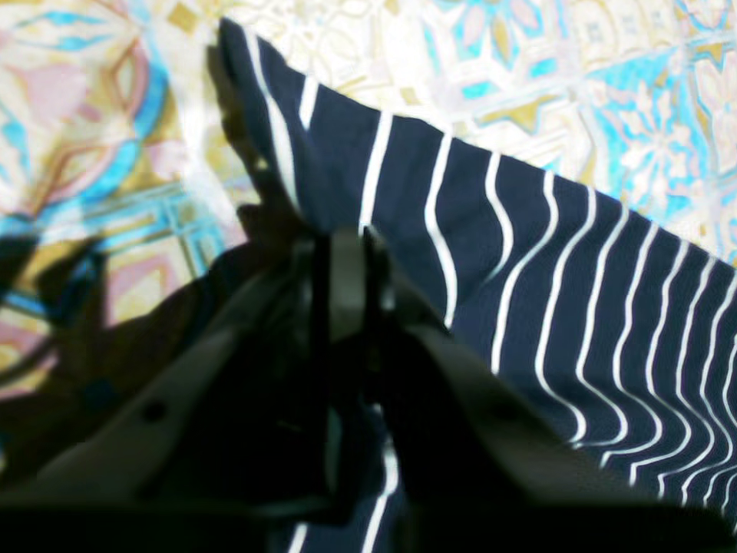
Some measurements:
I want to know how far point 1,293 is from the camera. [millimeters] Digits only.
Answer: 93
I want to know how far point 532,31 is from the camera. [millimeters] Digits only.
Answer: 179
I want to know how far point 1,232 is from the camera. [millimeters] Digits only.
Answer: 93
I want to know how far point 457,191 is from the camera. [millimeters] Digits only.
Answer: 152
I want to know how far point 519,434 is from the camera. [millimeters] Digits only.
Answer: 64
